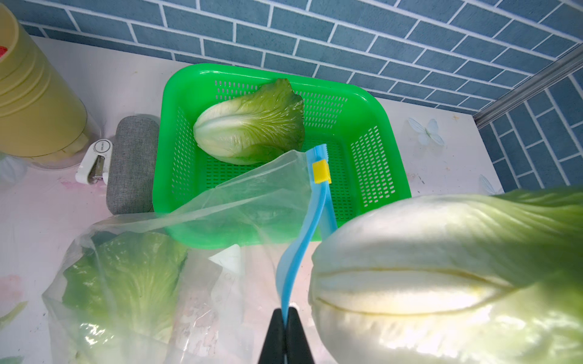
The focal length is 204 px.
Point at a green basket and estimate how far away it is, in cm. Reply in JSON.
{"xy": [363, 104], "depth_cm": 37.5}
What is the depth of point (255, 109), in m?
0.298
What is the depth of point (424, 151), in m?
0.530
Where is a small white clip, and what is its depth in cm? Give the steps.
Pixel: (94, 161)
Endpoints: (82, 159), (110, 163)
Span in the image = √((110 − 82)² + (163 − 159)²) = 28 px
Physical span ≈ 3.9 cm
Depth = focal length × physical span ÷ span in the image = 204 × 3.9 ÷ 28 = 28.4 cm
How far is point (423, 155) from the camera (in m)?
0.524
